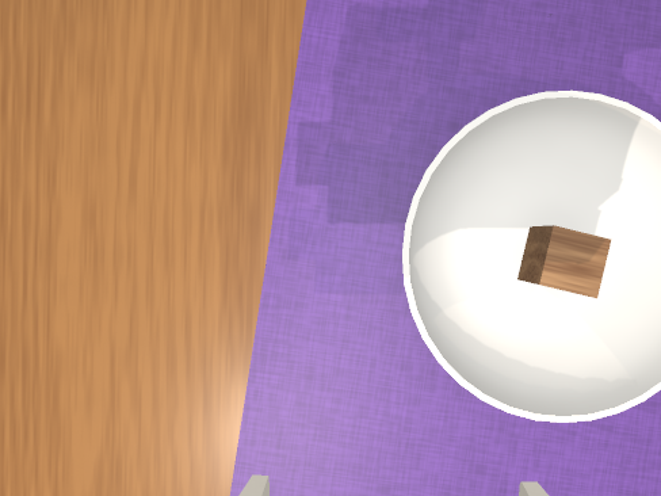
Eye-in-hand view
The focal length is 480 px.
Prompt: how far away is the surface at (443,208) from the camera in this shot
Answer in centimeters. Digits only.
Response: 24.1

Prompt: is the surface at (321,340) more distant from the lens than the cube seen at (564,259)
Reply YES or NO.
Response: YES

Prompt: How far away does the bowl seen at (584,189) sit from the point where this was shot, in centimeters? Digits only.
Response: 24.7

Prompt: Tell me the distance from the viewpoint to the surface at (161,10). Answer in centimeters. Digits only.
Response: 25.9

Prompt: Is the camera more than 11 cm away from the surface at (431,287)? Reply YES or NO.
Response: YES

